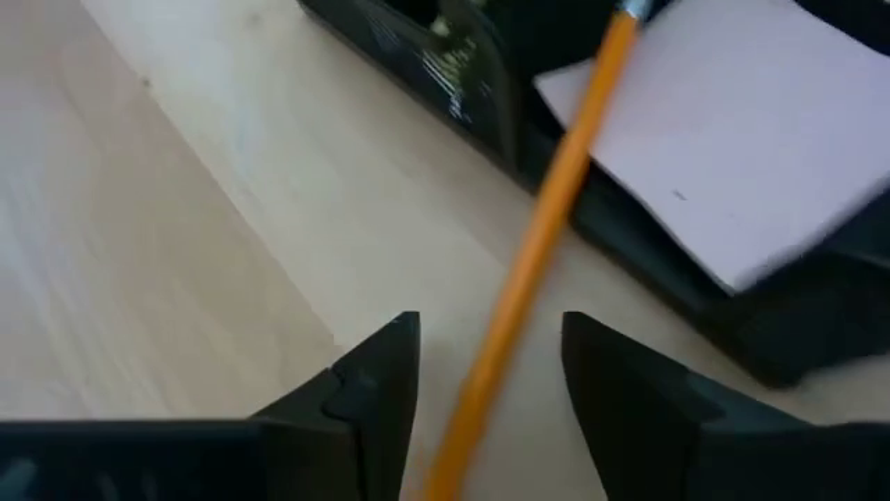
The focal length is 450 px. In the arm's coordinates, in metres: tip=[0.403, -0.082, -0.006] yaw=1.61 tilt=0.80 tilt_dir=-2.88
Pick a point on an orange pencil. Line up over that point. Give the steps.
Orange pencil: at (536, 244)
Going straight down, the gripper lands at: (490, 327)
Gap right in the picture ≈ 0.012 m
Gap up in the picture ≈ 0.020 m
Picture right, in the arm's axes = (cos(yaw), sin(yaw)) = (cos(1.61), sin(1.61)) = (-0.039, 0.999)
Picture up, in the arm's axes = (-sin(yaw), cos(yaw)) = (-0.999, -0.039)
Move = gap right * picture right + gap up * picture up = 0.012 * (-0.039, 0.999) + 0.020 * (-0.999, -0.039) = (-0.020, 0.011) m
Goal = tip + move = (0.403, -0.082) + (-0.020, 0.011) = (0.383, -0.071) m
Distance to move = sqrt((-0.020)^2 + 0.011^2) = 0.023 m
Already lined up (within 0.02 m)? 0.023 >= 0.02, so no
